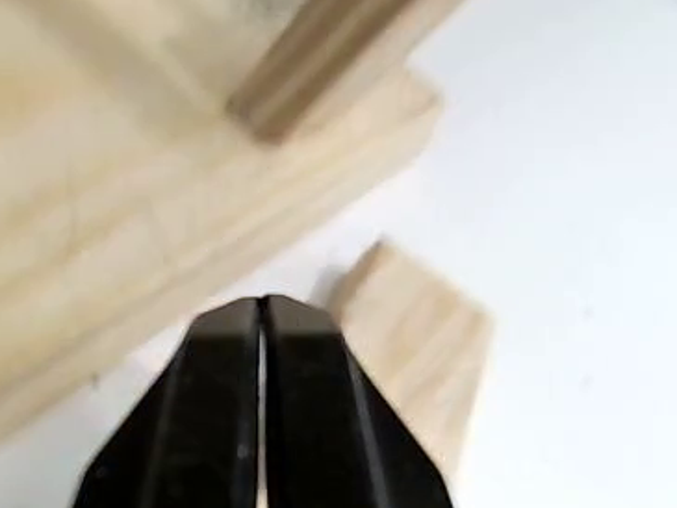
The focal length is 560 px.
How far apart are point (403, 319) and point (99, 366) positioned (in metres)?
0.07

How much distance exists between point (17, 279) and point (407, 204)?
0.397 ft

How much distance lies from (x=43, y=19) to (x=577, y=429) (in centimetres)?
18.2

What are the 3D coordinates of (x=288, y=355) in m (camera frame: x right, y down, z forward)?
(-0.007, 0.014, 0.075)

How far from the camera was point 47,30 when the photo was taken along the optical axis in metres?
0.14

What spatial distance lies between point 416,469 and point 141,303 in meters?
0.07

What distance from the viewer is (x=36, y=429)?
0.11 meters

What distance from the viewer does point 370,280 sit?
0.481ft

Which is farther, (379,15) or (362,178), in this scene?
(362,178)

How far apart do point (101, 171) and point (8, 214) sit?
23mm

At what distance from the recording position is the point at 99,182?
0.12 m

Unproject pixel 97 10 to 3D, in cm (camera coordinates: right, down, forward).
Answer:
(-6.7, -6.8, 15.3)

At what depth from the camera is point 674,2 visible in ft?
1.26

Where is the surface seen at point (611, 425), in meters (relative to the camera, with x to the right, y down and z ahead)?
(0.075, 0.049, 0.170)

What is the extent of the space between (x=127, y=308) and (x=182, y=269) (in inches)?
0.62

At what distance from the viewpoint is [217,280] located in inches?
5.41

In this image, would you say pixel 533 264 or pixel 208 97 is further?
pixel 533 264

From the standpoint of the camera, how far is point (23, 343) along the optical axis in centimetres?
9.8

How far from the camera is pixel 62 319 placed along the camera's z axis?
10.3 centimetres

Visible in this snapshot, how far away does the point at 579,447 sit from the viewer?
6.32 inches
